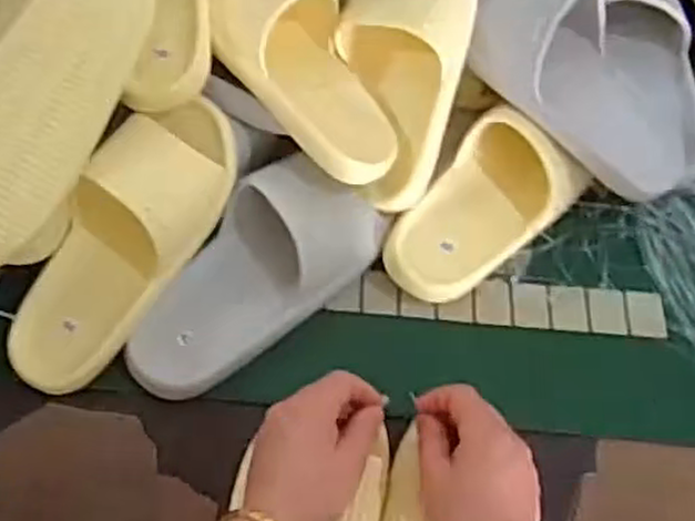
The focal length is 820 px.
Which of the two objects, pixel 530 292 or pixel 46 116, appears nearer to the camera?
pixel 46 116

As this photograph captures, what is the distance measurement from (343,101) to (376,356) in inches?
8.30

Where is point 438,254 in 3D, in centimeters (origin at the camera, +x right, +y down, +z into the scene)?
(7.4, -0.6, 68.3)

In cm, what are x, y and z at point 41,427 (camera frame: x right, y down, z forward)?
(-23.1, 12.5, 60.9)

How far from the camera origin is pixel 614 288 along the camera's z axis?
0.699 meters

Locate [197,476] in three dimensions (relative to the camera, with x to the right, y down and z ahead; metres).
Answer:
(-0.114, 0.161, 0.620)

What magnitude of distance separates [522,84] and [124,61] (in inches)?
12.67

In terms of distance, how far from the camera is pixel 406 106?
0.687m

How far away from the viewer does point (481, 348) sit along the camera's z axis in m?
0.689

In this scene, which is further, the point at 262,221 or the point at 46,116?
the point at 262,221

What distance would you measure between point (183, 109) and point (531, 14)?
29.5cm

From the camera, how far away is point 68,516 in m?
0.593

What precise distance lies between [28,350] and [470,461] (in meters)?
0.330

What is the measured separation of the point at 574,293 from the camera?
27.42 inches

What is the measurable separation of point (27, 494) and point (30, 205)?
0.695 feet

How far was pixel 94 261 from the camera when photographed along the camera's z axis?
0.621 meters

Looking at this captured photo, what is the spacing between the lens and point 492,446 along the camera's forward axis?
0.528 meters

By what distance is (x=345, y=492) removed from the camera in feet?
1.694

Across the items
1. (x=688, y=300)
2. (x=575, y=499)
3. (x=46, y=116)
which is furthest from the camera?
(x=688, y=300)

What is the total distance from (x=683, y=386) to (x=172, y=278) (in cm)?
40.2

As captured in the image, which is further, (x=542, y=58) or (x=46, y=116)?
(x=542, y=58)

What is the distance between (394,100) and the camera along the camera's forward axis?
69.0 cm

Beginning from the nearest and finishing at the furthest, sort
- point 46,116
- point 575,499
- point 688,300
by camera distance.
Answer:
point 46,116 < point 575,499 < point 688,300
